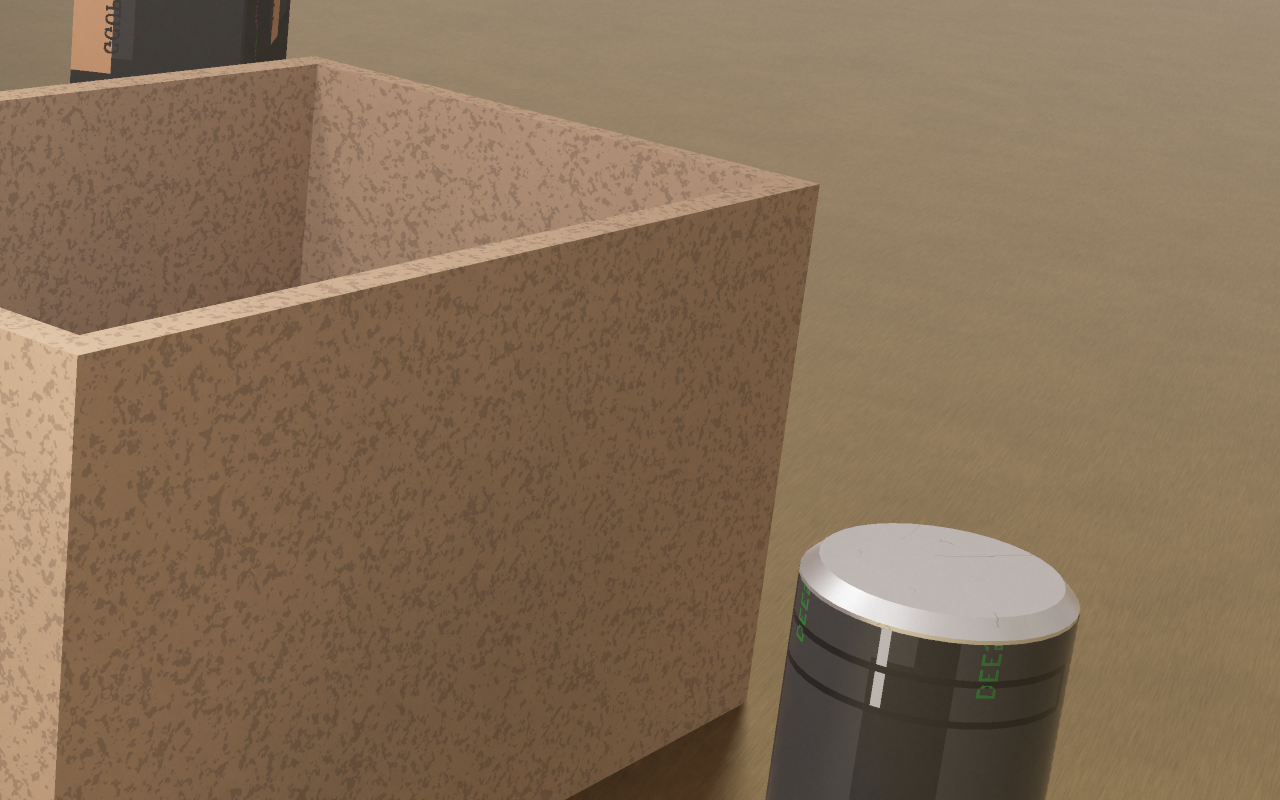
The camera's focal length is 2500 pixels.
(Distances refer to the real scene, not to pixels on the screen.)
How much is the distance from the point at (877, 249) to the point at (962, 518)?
~44.3 cm

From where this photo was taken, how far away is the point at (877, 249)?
~141.5 cm

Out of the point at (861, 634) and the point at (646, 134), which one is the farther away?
the point at (646, 134)

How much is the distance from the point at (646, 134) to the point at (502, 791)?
~100.4 cm

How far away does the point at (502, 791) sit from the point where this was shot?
~68.8 cm

